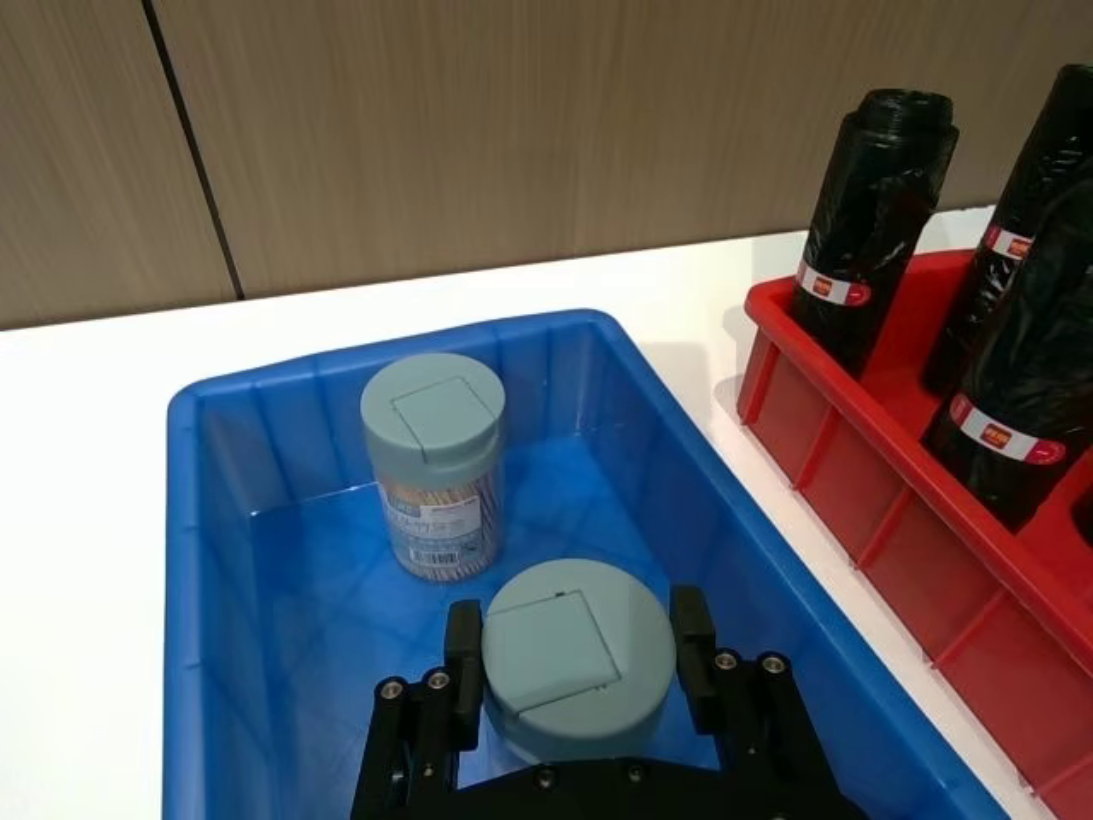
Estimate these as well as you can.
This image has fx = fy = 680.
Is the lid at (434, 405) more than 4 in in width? no
